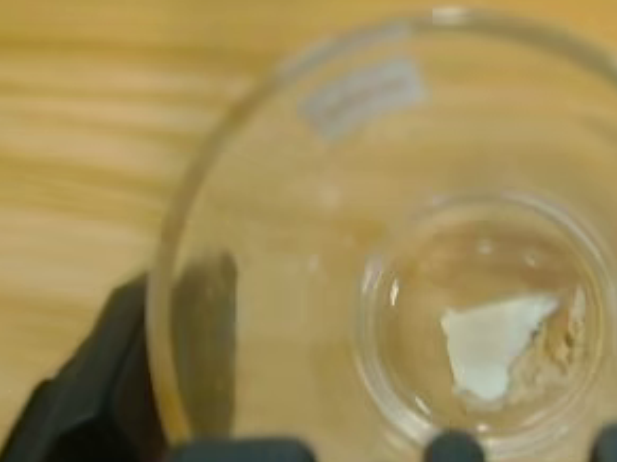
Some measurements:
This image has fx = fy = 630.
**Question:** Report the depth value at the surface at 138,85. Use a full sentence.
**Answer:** The depth of the surface at 138,85 is 193 mm.

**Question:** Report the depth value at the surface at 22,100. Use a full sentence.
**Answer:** The depth of the surface at 22,100 is 207 mm.

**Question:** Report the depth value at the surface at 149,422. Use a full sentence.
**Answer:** The depth of the surface at 149,422 is 95 mm.

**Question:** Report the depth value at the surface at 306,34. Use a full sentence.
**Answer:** The depth of the surface at 306,34 is 176 mm.

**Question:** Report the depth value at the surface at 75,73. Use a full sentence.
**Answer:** The depth of the surface at 75,73 is 201 mm.

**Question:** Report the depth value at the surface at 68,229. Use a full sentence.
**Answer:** The depth of the surface at 68,229 is 196 mm.

